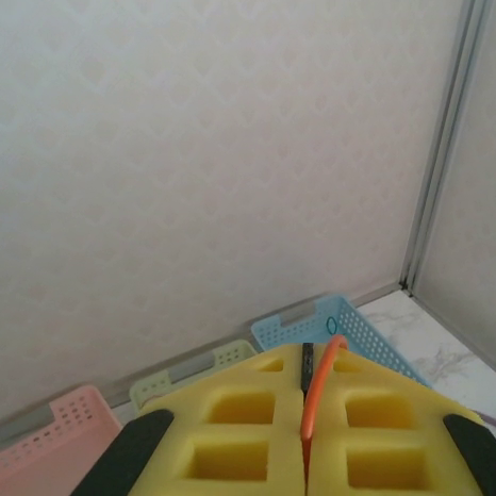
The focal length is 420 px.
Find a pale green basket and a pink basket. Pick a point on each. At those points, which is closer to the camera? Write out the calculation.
Pale green basket: pixel (232, 352), depth ≈ 74.1 cm
Pink basket: pixel (49, 461), depth ≈ 62.5 cm
Compare the depths: 62.5 < 74.1
Closer to the camera: pink basket
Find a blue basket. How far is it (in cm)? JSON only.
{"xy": [317, 328], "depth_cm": 86.8}
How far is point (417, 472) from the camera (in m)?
0.06
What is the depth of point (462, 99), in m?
0.80
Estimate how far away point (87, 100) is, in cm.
47.0
